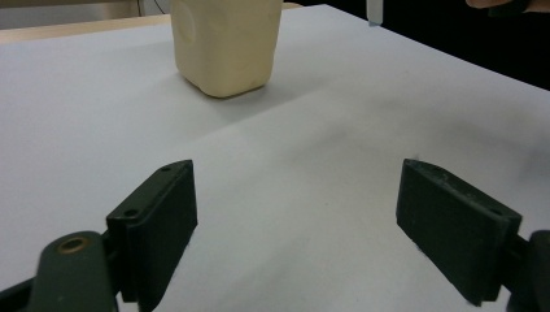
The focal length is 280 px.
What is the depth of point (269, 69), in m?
0.294
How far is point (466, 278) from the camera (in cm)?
7.3
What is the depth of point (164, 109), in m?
0.257
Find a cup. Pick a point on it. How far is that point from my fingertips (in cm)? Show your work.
Where the fingertips would meet: pixel (298, 174), depth ≈ 11.4 cm
Cup: pixel (223, 42), depth ≈ 23.4 cm
Forward = object depth - fingertip depth = 23.4 - 11.4 = 12.0 cm
Right of the fingertips ≈ -5.2 cm
Down from the fingertips ≈ -10.2 cm
Total distance = √(forward² + right² + down²) = √(12.0² + (-5.2)² + (-10.2)²) = 16.6 cm
